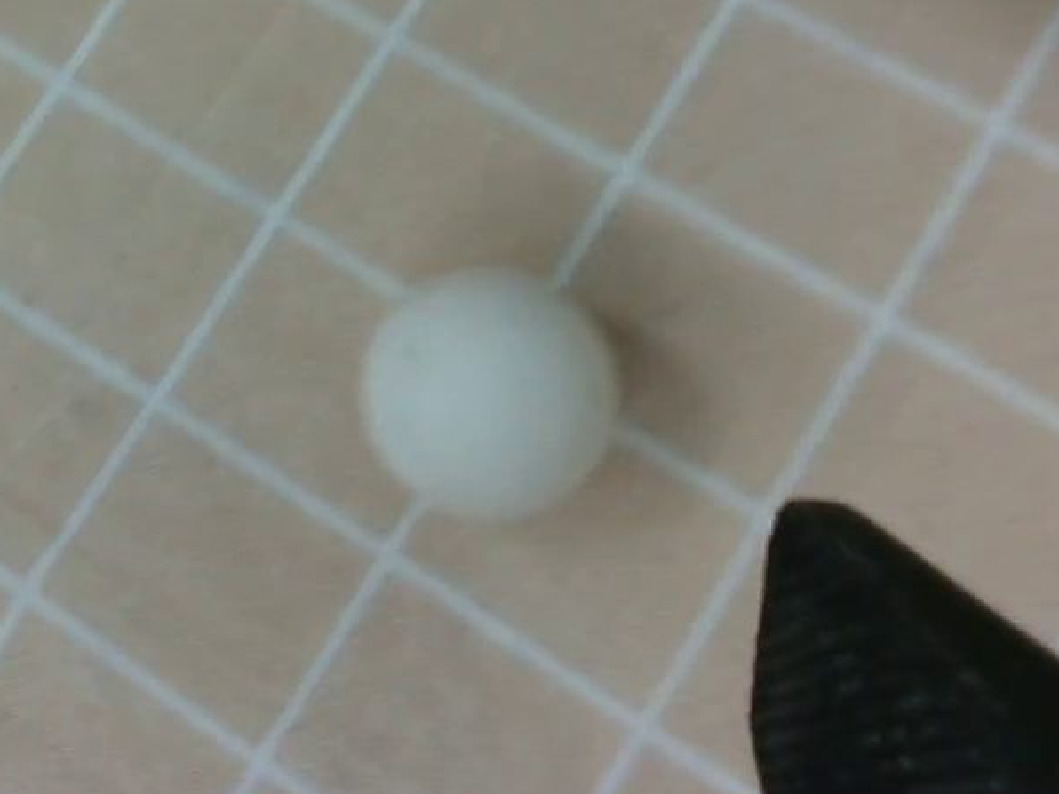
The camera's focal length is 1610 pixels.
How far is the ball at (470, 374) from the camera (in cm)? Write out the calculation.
Real size ~ 3.8 cm
Edges: (401, 305), (580, 484)
Size in pixels = sqrt((580 - 401)**2 + (484 - 305)**2) = 253 px
Distance from the camera = focal length * real size / size in pixels = 1610 * 3.8 / 253 = 24.2 cm
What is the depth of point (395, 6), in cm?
29.4
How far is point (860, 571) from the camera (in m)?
0.100
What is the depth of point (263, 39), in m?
0.296
